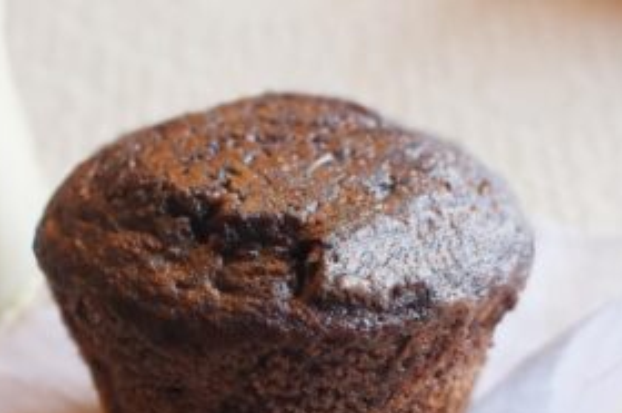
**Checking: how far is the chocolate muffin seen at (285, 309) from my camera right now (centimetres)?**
The depth is 28.8 cm.

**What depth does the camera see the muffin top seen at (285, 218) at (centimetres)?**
29.6 cm from the camera.

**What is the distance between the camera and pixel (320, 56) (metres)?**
0.462 m.

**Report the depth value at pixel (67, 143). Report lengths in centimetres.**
The depth is 43.6 cm.

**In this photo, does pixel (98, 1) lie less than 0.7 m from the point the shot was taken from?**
Yes.

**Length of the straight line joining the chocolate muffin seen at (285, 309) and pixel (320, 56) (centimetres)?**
roughly 18.5 cm

